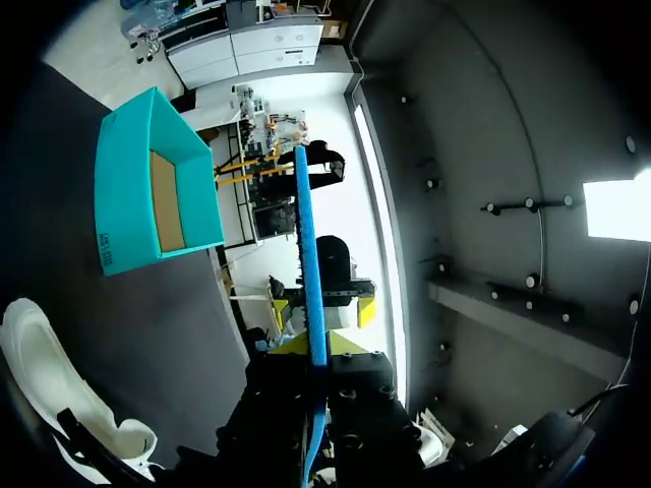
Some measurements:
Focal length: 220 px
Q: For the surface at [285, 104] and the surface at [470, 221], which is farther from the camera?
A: The surface at [285, 104] sits farther back.
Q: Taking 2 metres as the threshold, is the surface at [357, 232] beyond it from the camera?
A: yes
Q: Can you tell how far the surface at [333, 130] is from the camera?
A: Depth: 3.12 metres.
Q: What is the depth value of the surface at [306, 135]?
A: The camera is 3.03 metres from the surface at [306, 135].
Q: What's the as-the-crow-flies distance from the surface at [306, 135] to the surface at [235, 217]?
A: Looks like 1.66 metres.
